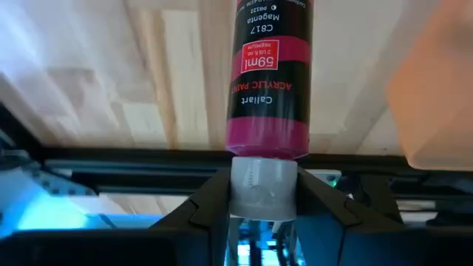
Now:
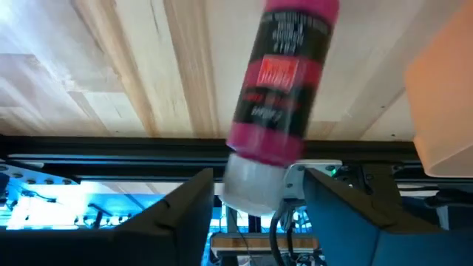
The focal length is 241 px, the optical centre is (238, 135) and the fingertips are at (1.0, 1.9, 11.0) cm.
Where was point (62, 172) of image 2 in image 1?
[86, 181]
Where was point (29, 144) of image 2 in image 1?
[65, 152]
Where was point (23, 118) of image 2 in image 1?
[65, 128]
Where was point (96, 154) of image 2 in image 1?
[120, 163]
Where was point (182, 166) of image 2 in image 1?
[195, 178]
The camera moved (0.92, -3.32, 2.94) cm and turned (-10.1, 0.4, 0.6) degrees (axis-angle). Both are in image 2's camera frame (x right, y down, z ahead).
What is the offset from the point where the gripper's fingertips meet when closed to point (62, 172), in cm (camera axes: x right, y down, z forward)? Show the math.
Same point in image 1: (86, 181)
Lens distortion: small
Corrected for the turn = (86, 181) rotated by (10.1, -0.4, -0.6) degrees = (87, 140)
Shift in y = 140 - 172 = -32 px
Pixels from centre = 140 - 135 = 5 px
Depth = (focal length × move down - pixels from centre × move ahead) / shift = (241 × (-3.32) - 5 × 2.94) / (-32) = (-800.12 - 14.7) / (-32) = -814.82 / (-32) = 25.5 cm
Right of the camera ≈ -18.9 cm
Down from the camera ≈ 4.0 cm
From the fingertips = (right, down, depth) - fingertips = (-18.9, 4.0, 25.5) - (1.0, 1.9, 11.0) = (-19.9, 2.1, 14.5) cm
Between the fingers? no
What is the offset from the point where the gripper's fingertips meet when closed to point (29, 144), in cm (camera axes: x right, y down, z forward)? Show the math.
Same point in image 1: (65, 152)
Lens distortion: small
Corrected for the turn = (65, 152) rotated by (10.1, -0.4, -0.6) degrees = (62, 111)
Shift in x = 62 - 29 = 33 px
Pixels from centre = 62 - 238 = -176 px
Depth = (focal length × move right - pixels from centre × move ahead) / shift = (241 × 0.92 - (-176) × 2.94) / 33 = (221.72 - (-517.44)) / 33 = 739.16 / 33 = 22.4 cm
Right of the camera ≈ -19.7 cm
Down from the camera ≈ 0.9 cm
From the fingertips = (right, down, depth) - fingertips = (-19.7, 0.9, 22.4) - (1.0, 1.9, 11.0) = (-20.7, -1.0, 11.4) cm
Between the fingers? no
